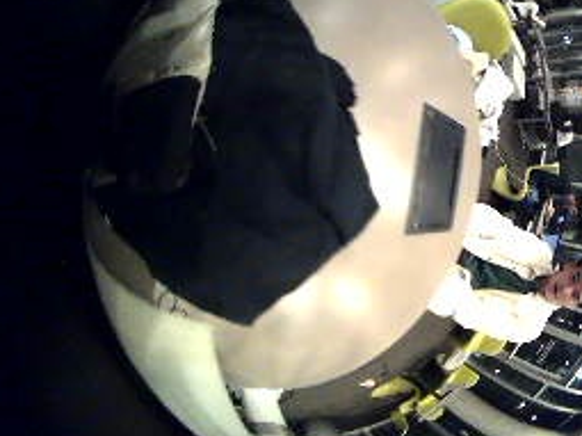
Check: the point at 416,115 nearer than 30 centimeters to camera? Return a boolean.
true
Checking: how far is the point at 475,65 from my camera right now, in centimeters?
17.0 centimeters
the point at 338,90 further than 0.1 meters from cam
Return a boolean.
true
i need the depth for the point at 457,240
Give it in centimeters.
25.4 centimeters
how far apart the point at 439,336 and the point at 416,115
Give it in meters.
2.818 meters
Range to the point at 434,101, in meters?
0.174 meters
